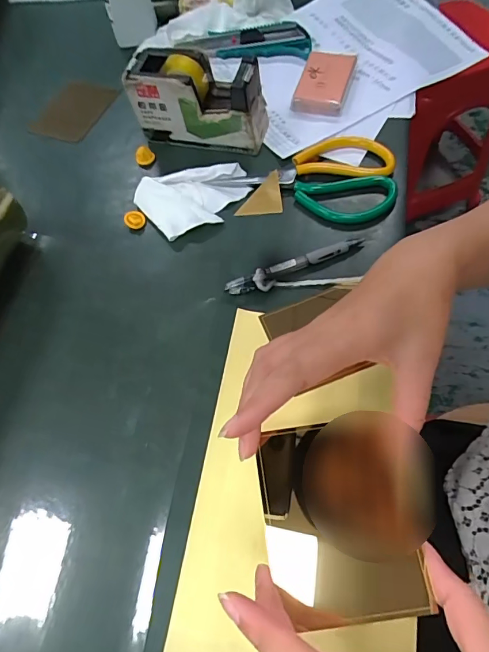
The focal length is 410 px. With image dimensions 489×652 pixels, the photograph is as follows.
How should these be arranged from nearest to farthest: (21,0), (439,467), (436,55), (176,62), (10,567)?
(10,567) < (176,62) < (439,467) < (436,55) < (21,0)

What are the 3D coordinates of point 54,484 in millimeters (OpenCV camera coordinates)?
(-146, 122, 318)

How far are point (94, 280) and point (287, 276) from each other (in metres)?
0.181

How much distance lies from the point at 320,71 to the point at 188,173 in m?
0.196

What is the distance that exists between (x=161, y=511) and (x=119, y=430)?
6.9 centimetres

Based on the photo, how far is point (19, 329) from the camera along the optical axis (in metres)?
0.365

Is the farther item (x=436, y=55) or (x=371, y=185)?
(x=436, y=55)

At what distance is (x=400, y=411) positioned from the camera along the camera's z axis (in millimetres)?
234

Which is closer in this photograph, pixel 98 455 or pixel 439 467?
pixel 98 455

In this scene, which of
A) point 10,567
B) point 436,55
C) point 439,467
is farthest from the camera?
point 436,55

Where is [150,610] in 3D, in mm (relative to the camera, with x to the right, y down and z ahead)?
(-64, 194, 281)

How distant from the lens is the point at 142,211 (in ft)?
1.389

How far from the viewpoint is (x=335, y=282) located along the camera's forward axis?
1.221ft

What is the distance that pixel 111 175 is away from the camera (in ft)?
1.499

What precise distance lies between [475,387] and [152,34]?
3.241ft

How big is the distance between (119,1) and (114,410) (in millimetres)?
493

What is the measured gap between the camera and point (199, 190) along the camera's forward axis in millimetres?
429

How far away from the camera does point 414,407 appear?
23.3cm

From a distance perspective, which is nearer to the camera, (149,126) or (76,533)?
(76,533)

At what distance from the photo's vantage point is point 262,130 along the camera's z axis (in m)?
0.450

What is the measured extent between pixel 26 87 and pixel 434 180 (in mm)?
1194

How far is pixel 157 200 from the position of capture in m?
0.410

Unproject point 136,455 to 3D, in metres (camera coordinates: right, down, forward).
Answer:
(-0.084, 0.101, 0.322)
